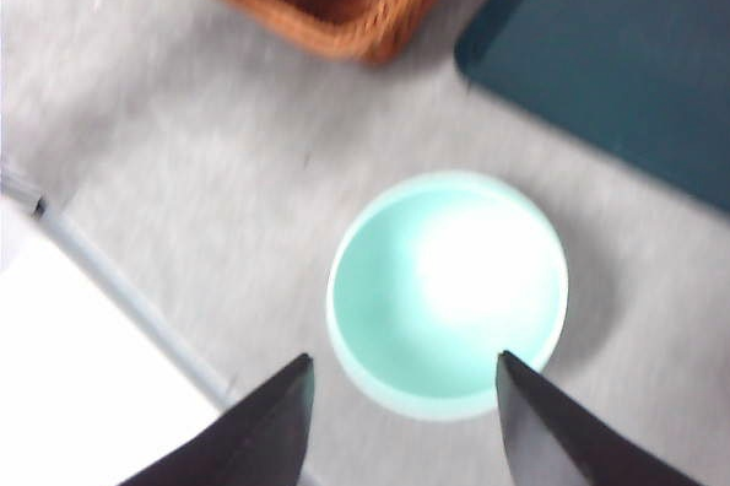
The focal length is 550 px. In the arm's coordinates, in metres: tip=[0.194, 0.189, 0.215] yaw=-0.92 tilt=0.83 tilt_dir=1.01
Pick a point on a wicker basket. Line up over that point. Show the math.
Wicker basket: pixel (366, 23)
Where the gripper would land: (530, 427)
Gap right in the picture ≈ -0.070 m
Gap up in the picture ≈ 0.225 m
Picture right, in the arm's axes = (cos(yaw), sin(yaw)) = (cos(-0.92), sin(-0.92)) = (0.606, -0.796)
Picture up, in the arm's axes = (-sin(yaw), cos(yaw)) = (0.796, 0.606)
Move = gap right × picture right + gap up × picture up = -0.070 × (0.606, -0.796) + 0.225 × (0.796, 0.606) = (0.137, 0.192) m
Goal = tip + move = (0.194, 0.189) + (0.137, 0.192) = (0.331, 0.381) m
Distance to move = √(0.137² + 0.192²) = 0.236 m
Lined up before the move (within 0.02 m)? 0.236 ≥ 0.02, so no
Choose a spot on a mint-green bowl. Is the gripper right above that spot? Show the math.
Mint-green bowl: pixel (448, 275)
Where the gripper would land: (530, 427)
Gap right in the picture ≈ -0.042 m
Gap up in the picture ≈ 0.086 m
Picture right, in the arm's axes = (cos(yaw), sin(yaw)) = (cos(-0.92), sin(-0.92)) = (0.606, -0.796)
Picture up, in the arm's axes = (-sin(yaw), cos(yaw)) = (0.796, 0.606)
Move = gap right × picture right + gap up × picture up = -0.042 × (0.606, -0.796) + 0.086 × (0.796, 0.606) = (0.043, 0.086) m
Goal = tip + move = (0.194, 0.189) + (0.043, 0.086) = (0.237, 0.275) m
Distance to move = √(0.043² + 0.086²) = 0.096 m
Lined up (within 0.02 m)? 0.096 ≥ 0.02, so no
